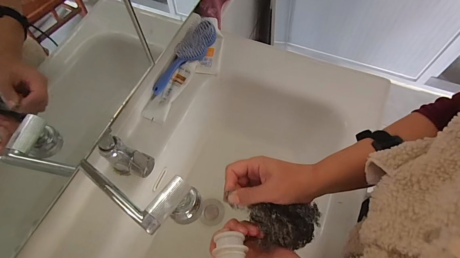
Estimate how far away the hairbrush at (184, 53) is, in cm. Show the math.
Edge pixels: (212, 23), (154, 95)
Physical span across the view ≈ 21.3 cm
Apparent span = √((212 - 154)² + (95 - 23)²) = 92 px
Focal length ≈ 270 px
Distance from the camera = focal length × physical span / apparent span = 270 × 21.3 / 92 = 62.5 cm
